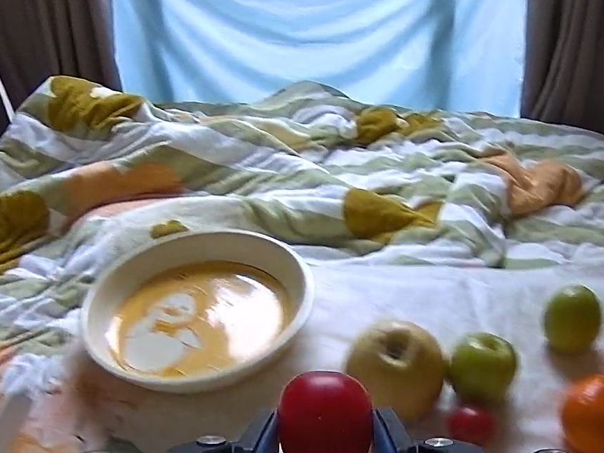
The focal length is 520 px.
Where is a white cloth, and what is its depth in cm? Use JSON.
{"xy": [466, 291], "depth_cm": 45.0}
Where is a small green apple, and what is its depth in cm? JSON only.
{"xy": [480, 366], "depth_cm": 33.2}
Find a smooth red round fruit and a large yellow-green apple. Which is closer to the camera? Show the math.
Smooth red round fruit: pixel (324, 427), depth: about 13.5 cm
Large yellow-green apple: pixel (396, 366), depth: about 31.8 cm
Depths: 13.5 < 31.8
Answer: smooth red round fruit
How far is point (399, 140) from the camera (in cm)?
113.3
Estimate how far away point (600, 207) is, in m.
0.903
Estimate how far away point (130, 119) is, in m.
1.003
